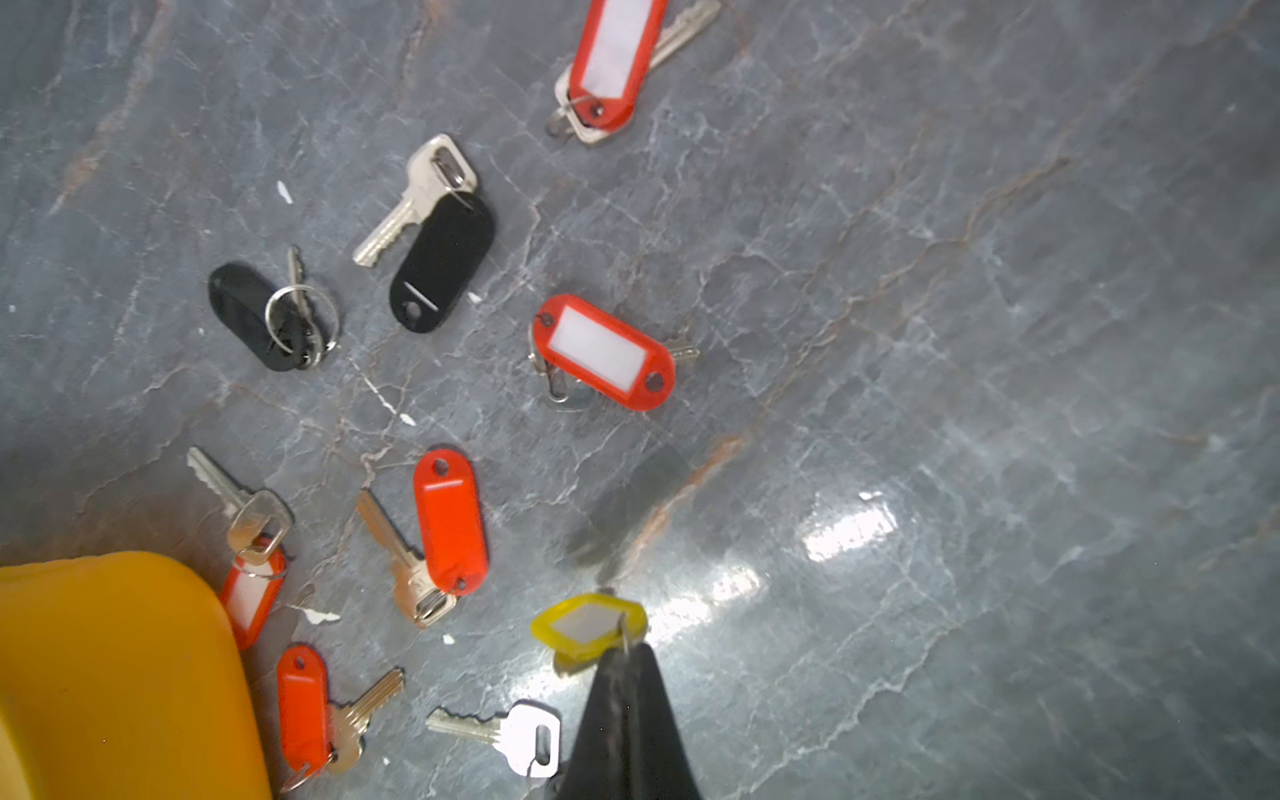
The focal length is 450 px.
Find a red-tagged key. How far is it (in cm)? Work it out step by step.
Position in the image: (455, 551)
Opposite edges: (420, 527), (481, 517)
Apparent span = sqrt((481 - 420)^2 + (527 - 517)^2) = 62 px
Actual span: about 2.3 cm
Distance = focal length * actual span / apparent span = 450 * 2.3 / 62 = 16.7 cm
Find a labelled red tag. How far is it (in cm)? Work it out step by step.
Position in the image: (633, 31)
Opposite edges: (578, 48), (648, 69)
Apparent span = sqrt((648 - 578)^2 + (69 - 48)^2) = 73 px
Actual span: about 2.3 cm
Distance = focal length * actual span / apparent span = 450 * 2.3 / 73 = 14.2 cm
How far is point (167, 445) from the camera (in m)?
0.182
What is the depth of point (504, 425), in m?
0.157
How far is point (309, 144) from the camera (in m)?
0.162
